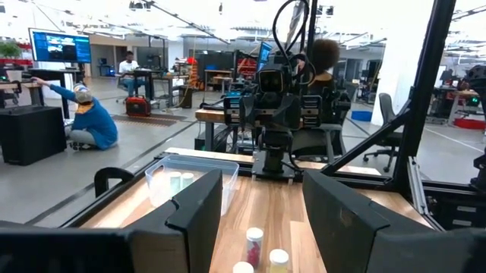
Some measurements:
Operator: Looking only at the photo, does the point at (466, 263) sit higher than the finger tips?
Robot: No.
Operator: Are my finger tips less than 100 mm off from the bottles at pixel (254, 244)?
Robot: No.
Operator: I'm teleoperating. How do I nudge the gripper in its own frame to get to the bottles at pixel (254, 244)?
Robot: 5 mm to the right, then 243 mm down, then 219 mm forward.
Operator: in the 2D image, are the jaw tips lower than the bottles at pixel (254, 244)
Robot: No.
